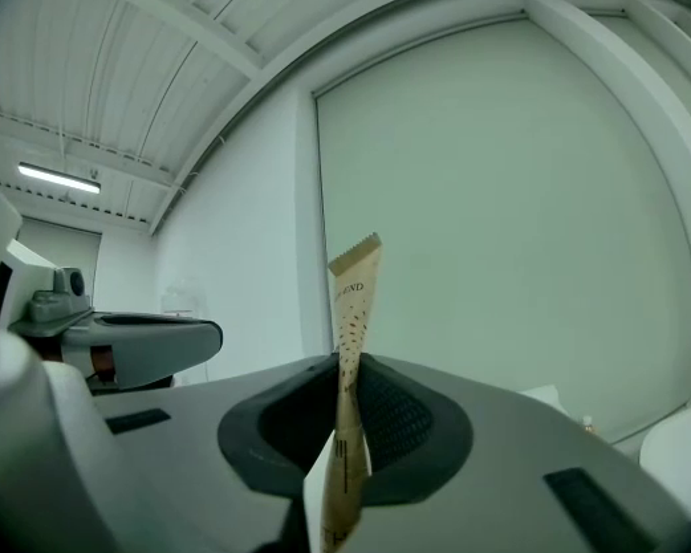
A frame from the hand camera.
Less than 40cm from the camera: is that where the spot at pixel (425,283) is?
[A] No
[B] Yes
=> A
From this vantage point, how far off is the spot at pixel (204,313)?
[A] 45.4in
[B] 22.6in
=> A
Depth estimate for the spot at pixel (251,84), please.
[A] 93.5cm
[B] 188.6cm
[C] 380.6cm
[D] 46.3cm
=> A
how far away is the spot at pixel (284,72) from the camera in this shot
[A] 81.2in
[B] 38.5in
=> B
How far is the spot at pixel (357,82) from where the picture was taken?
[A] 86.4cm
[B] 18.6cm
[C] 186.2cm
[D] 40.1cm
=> A
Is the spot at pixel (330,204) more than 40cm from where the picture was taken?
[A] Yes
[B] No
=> A
